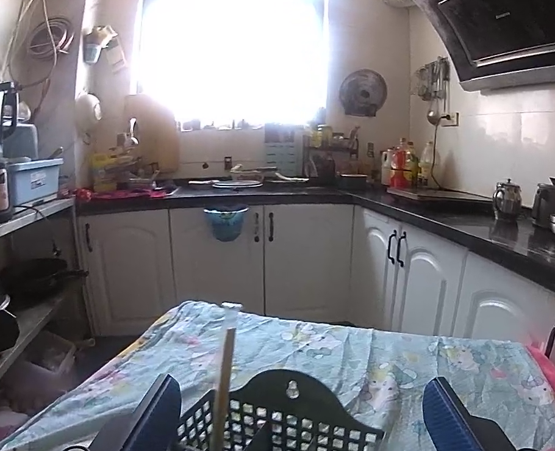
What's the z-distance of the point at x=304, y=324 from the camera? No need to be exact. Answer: about 73 centimetres
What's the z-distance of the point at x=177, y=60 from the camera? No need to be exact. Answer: about 202 centimetres
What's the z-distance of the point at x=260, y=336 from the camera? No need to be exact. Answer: about 68 centimetres
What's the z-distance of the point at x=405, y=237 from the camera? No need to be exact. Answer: about 124 centimetres
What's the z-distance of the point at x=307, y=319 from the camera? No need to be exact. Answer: about 176 centimetres
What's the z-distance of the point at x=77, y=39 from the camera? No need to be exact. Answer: about 156 centimetres
